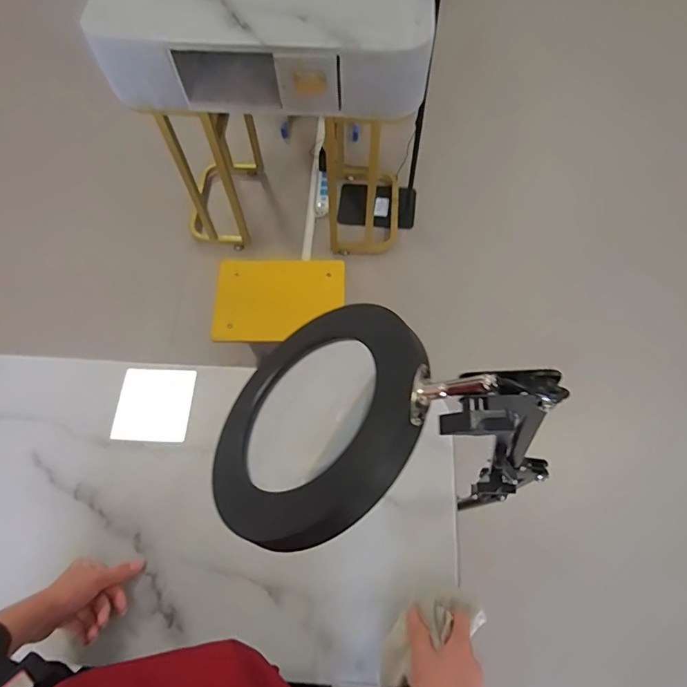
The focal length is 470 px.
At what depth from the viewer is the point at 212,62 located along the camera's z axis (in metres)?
1.094

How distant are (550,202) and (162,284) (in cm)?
165.4

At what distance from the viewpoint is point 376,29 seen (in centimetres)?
111.7

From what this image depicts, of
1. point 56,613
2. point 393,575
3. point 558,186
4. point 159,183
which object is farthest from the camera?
point 558,186

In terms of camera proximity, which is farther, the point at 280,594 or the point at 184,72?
the point at 184,72

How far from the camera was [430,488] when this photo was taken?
64.2 cm

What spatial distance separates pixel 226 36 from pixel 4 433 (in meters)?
0.900

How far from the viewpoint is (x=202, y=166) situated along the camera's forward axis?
5.835ft

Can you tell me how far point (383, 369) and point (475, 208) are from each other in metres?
1.968

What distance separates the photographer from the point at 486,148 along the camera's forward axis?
195.7cm

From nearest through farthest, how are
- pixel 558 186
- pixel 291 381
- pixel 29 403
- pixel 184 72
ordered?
pixel 291 381 → pixel 29 403 → pixel 184 72 → pixel 558 186

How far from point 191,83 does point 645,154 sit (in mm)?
1745

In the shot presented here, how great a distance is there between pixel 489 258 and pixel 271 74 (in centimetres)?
131.3

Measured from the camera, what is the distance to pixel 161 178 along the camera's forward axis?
155.3 centimetres

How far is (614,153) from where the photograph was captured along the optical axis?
1.918 meters

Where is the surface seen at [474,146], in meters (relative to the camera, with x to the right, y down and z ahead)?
(0.547, -0.824, 1.952)

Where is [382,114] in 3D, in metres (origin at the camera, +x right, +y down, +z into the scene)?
(0.097, -0.569, 1.160)

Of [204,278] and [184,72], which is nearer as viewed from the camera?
[184,72]

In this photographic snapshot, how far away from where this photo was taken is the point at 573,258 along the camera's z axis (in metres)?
2.099

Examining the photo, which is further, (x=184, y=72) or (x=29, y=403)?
(x=184, y=72)

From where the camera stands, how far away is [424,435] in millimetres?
656

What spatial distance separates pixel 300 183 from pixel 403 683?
1827 mm

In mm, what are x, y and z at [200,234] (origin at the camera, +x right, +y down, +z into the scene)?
(-538, -410, 1759)
